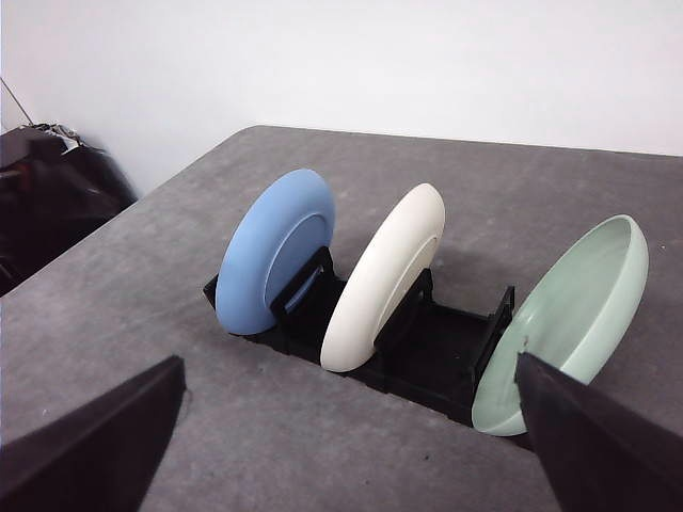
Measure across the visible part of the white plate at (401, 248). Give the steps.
Physical size ≈ 18.0 cm
Edge pixels: (326, 368), (438, 193)
Apparent size = √((438 - 326)² + (368 - 193)²) = 208 px
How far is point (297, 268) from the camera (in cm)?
53.1
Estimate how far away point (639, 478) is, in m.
0.077
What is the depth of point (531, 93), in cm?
71.3
